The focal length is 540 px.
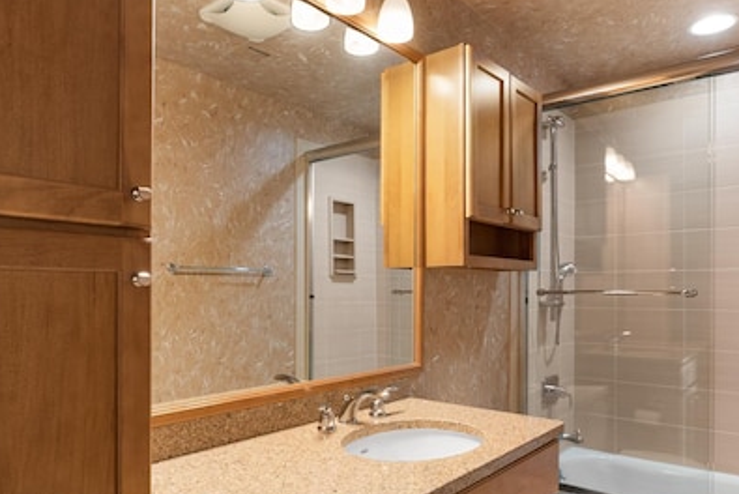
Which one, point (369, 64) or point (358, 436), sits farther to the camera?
point (369, 64)

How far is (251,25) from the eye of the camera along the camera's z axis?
1425 mm

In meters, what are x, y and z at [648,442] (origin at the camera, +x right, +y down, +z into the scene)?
(1.43, 1.00, 2.64)

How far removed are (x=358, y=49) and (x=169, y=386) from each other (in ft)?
3.75

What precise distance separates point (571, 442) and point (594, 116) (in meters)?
1.69

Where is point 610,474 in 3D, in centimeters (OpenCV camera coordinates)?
(123, 116, 262)

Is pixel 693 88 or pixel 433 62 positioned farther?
pixel 693 88

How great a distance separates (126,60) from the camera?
832mm

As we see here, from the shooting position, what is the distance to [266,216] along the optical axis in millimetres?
1410

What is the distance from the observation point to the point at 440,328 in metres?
1.96

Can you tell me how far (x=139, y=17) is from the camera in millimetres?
852

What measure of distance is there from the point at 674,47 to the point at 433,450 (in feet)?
7.41

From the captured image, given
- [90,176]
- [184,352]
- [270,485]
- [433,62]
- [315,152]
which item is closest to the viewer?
[90,176]

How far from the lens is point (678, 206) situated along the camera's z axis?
2697 mm

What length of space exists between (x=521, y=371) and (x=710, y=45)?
176 cm

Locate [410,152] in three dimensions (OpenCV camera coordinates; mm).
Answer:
(140, -308, 1829)

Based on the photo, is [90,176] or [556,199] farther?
[556,199]

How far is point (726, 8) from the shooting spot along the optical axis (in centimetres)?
221

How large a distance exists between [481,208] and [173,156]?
0.99 meters

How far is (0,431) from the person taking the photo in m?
0.67

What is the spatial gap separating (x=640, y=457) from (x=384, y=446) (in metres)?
1.83

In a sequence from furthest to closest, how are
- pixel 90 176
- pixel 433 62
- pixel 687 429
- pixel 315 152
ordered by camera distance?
pixel 687 429 > pixel 433 62 > pixel 315 152 > pixel 90 176

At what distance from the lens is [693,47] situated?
2598mm
